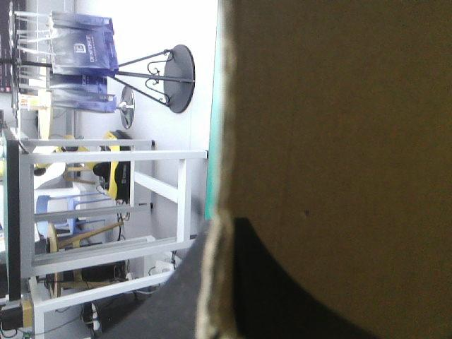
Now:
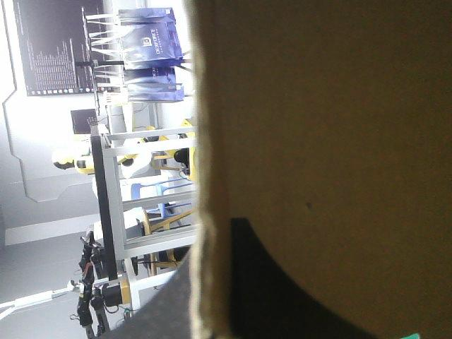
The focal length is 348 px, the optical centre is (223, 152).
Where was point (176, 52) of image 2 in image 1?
[111, 63]
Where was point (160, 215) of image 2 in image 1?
[69, 231]
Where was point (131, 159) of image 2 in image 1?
[43, 169]
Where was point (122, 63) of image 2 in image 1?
[49, 66]
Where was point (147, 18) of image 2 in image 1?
[84, 24]
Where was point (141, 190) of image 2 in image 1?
[49, 203]
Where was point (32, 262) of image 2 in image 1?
out of view
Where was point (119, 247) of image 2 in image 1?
[26, 264]
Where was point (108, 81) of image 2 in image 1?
[26, 82]
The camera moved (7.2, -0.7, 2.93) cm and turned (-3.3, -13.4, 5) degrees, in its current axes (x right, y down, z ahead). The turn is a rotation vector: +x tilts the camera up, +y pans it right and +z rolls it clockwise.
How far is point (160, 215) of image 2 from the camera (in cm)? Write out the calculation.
Same point in image 1: (69, 231)
Lens distortion: small
Without the rotation = (69, 231) rotated by (3.3, 13.4, -5) degrees = (166, 214)
Disparity in x = 166 − 160 = 6 px, too small to triangulate
Depth by eye ≈ 385.3 cm
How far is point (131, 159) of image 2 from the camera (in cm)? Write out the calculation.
Same point in image 1: (43, 169)
Lens distortion: small
Without the rotation = (43, 169) rotated by (3.3, 13.4, -5) degrees = (138, 159)
Disparity in x = 138 − 131 = 7 px, too small to triangulate
Depth by eye ≈ 365.8 cm
